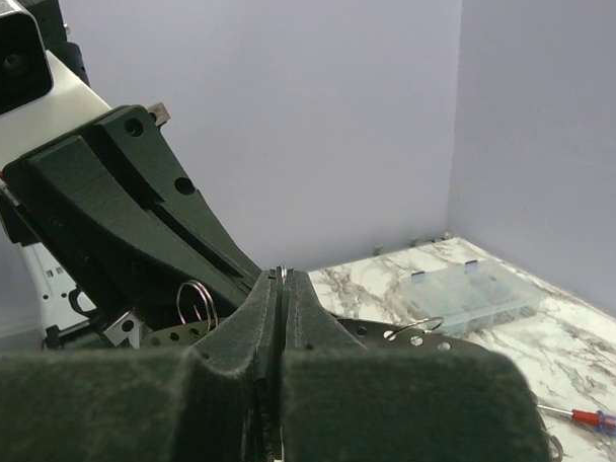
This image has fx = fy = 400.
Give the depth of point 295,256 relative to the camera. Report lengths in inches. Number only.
35.0
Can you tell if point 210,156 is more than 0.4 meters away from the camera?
Yep.
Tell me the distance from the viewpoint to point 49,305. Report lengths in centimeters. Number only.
44.2
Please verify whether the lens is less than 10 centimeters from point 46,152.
Nope.
